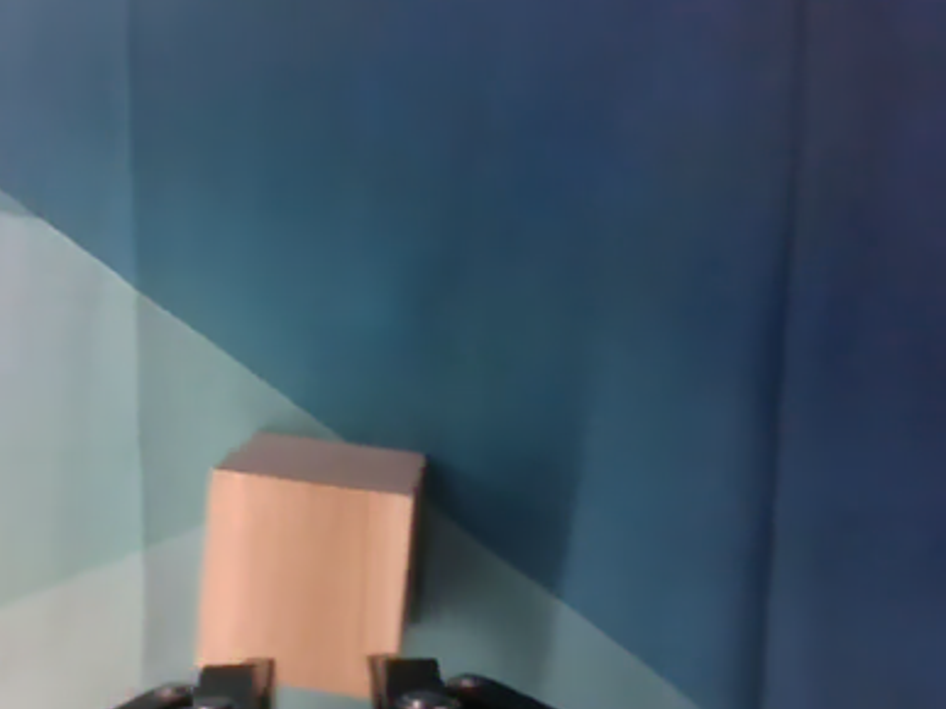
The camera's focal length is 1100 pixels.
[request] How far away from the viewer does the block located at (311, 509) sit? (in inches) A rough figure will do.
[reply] 12 inches.
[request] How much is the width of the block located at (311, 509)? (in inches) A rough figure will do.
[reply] 2 inches.
